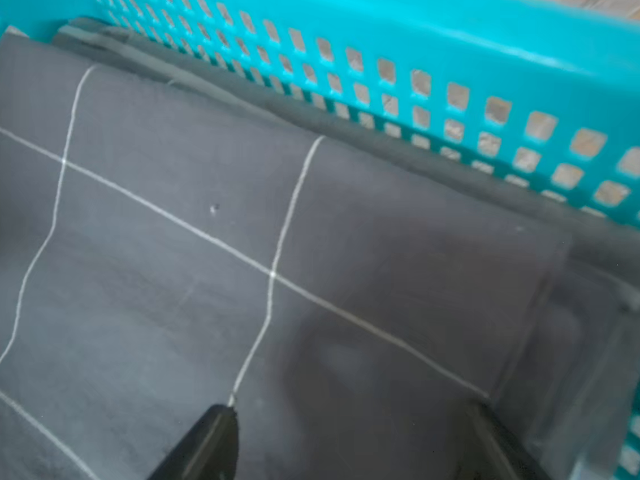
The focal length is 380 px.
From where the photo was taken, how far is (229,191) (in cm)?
12.2

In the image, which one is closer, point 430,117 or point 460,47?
point 460,47

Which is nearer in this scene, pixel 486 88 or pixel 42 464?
pixel 486 88

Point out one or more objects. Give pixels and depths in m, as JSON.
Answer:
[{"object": "cloth", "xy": [182, 256], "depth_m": 0.129}]

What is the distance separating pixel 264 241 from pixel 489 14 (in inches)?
3.21

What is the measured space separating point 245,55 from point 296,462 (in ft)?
0.416

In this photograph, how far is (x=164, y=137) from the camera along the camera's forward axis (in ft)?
0.428

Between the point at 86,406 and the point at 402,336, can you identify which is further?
the point at 86,406

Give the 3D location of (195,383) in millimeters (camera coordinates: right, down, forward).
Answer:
(-37, 40, 124)

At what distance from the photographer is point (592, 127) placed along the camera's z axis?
8.0cm

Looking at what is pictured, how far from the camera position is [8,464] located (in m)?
0.147

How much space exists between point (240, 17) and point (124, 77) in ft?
0.157

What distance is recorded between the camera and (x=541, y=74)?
76mm

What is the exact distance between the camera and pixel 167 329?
129 mm

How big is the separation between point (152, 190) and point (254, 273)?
0.151ft

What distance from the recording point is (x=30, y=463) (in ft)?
0.476

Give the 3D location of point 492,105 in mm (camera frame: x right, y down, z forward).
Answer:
(48, -35, 99)

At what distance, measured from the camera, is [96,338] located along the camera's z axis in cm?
13.9
